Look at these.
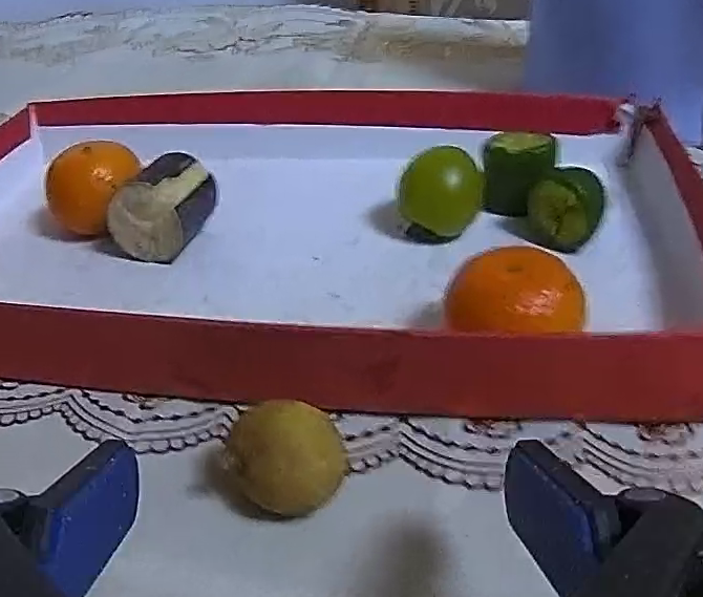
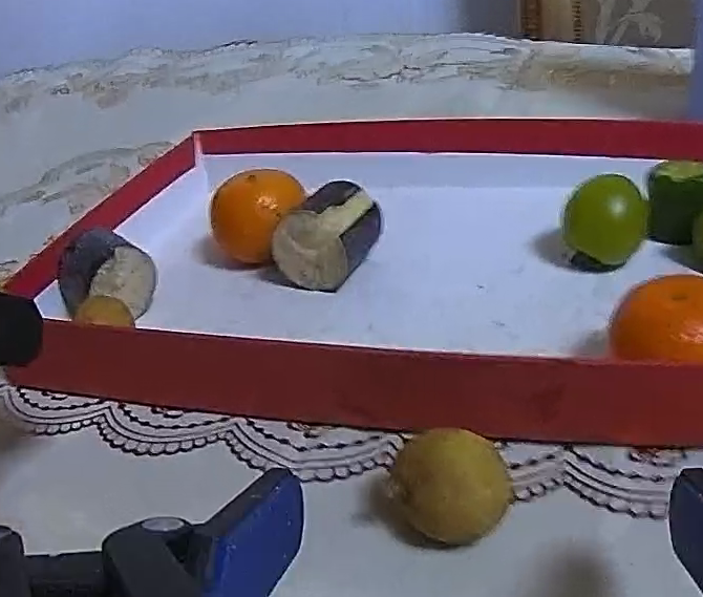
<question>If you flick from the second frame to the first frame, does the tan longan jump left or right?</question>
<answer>Left.</answer>
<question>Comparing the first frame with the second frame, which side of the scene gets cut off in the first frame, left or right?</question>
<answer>Left.</answer>
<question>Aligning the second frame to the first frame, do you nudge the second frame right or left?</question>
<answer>Left.</answer>
